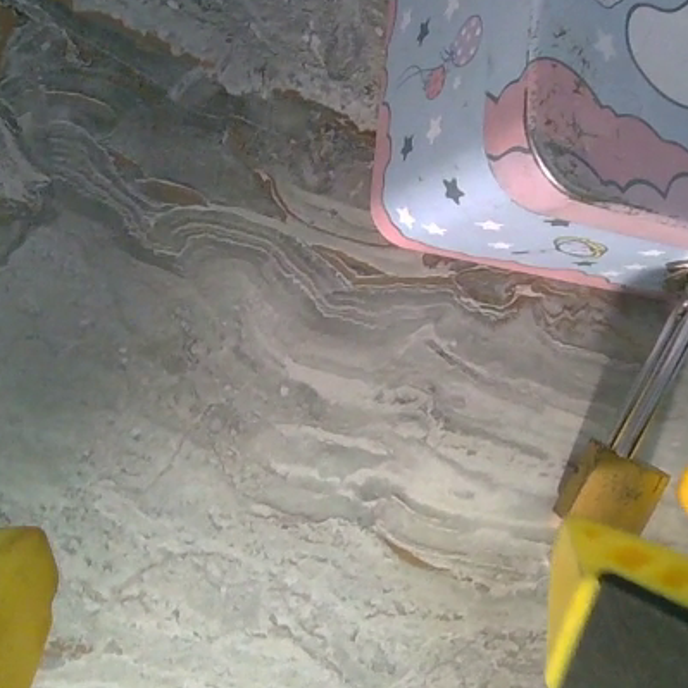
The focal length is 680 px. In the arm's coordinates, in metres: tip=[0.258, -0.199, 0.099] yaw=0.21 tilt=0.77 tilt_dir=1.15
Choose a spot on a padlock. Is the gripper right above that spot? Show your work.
Padlock: pixel (612, 487)
Going straight down, the gripper lands at: (212, 487)
Offset right in the image ≈ 0.116 m
Offset up in the image ≈ -0.004 m
Image right, in the arm's axes = (cos(yaw), sin(yaw)) = (cos(0.21), sin(0.21)) = (0.978, 0.208)
Image up, in the arm's axes = (-sin(yaw), cos(yaw)) = (-0.208, 0.978)
Move = offset right * image right + offset up * image up = 0.116 * (0.978, 0.208) + (-0.004) * (-0.208, 0.978) = (0.114, 0.020) m
Goal = tip + move = (0.258, -0.199) + (0.114, 0.020) = (0.372, -0.179) m
Length of the move = sqrt(0.114^2 + 0.020^2) = 0.116 m
Lined up (within 0.02 m)? 0.116 >= 0.02, so no
